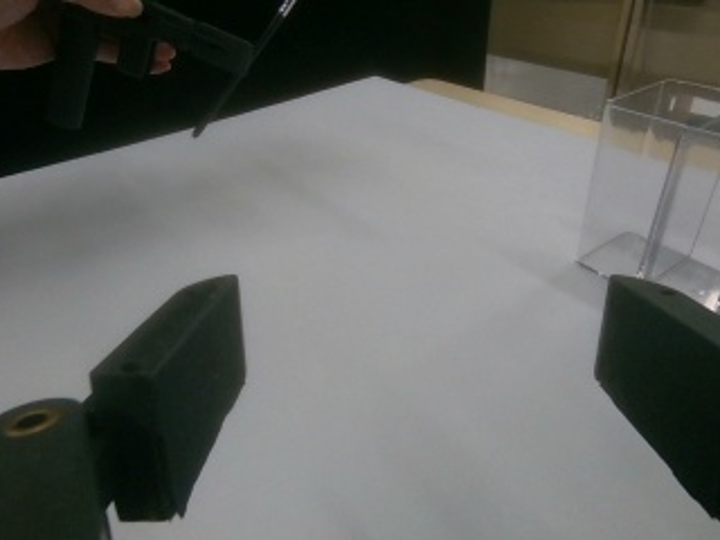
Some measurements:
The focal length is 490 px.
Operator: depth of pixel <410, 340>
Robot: 263 millimetres
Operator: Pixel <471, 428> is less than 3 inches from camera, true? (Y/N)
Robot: N
